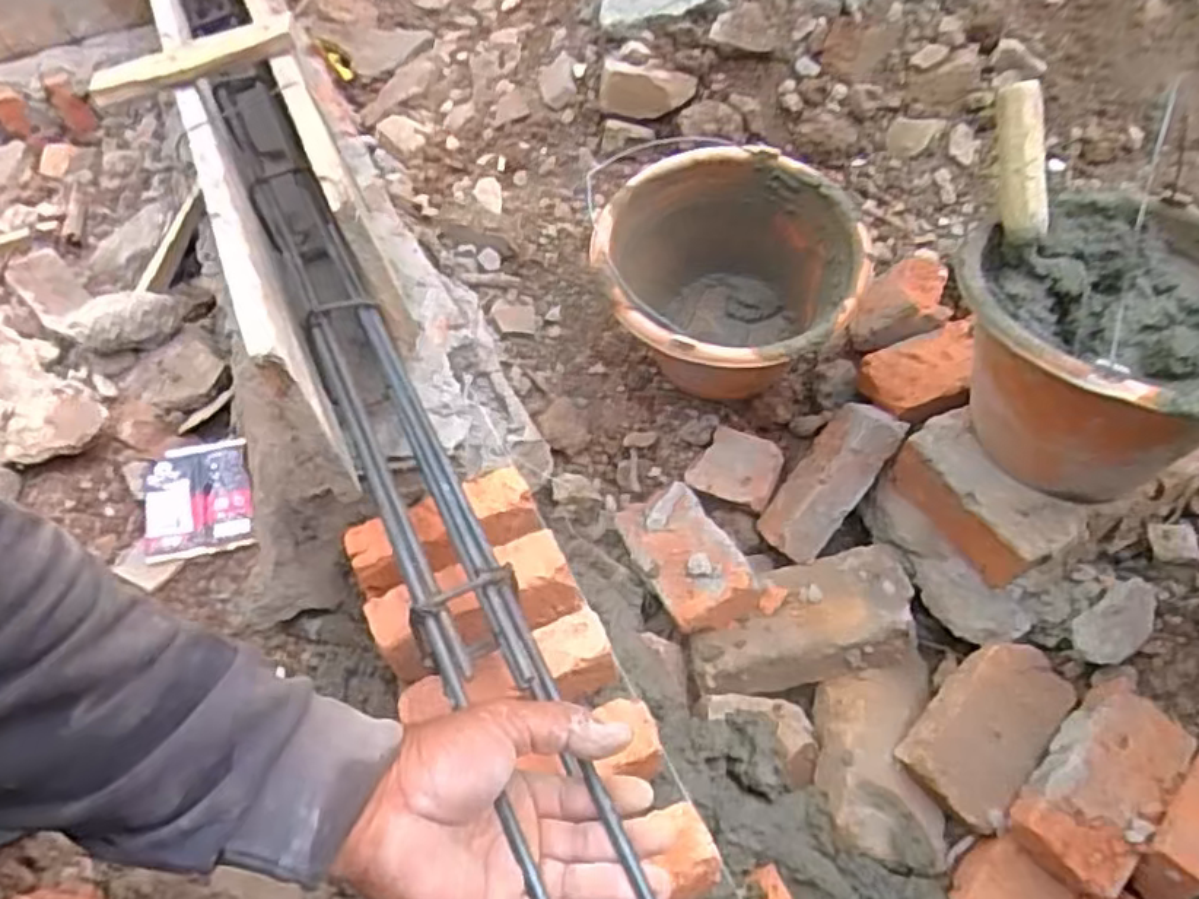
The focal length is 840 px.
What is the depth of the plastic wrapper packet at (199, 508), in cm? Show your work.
Edge pixels: (199, 444), (199, 556)
Physical size ~ 10.4 cm
Size in the image = 556 - 444 = 112 px
Depth = focal length * physical size / size in the image = 840 * 10.4 / 112 = 78.0 cm
